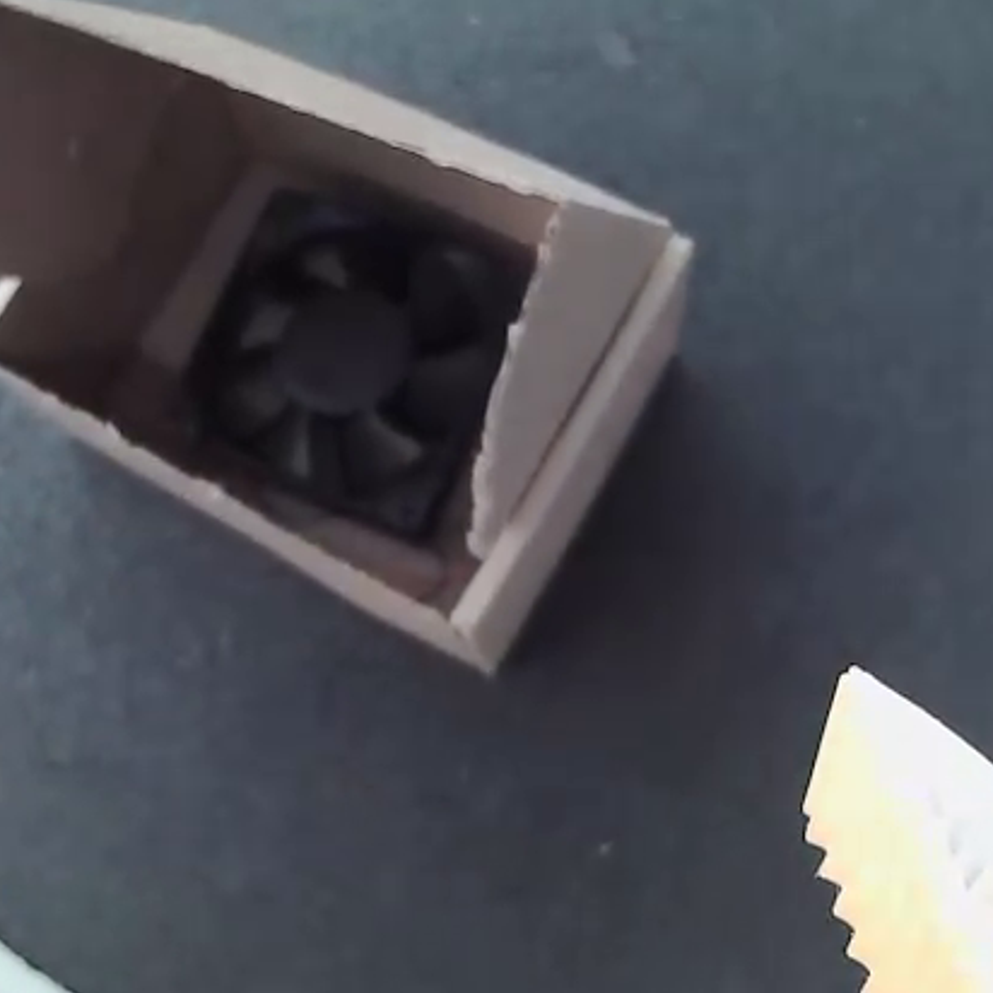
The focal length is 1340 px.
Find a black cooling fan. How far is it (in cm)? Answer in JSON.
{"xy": [348, 360], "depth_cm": 42.5}
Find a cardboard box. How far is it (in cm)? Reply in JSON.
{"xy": [124, 143], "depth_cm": 38.8}
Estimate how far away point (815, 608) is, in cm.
40.8
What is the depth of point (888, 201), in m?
0.438
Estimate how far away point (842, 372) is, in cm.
42.5
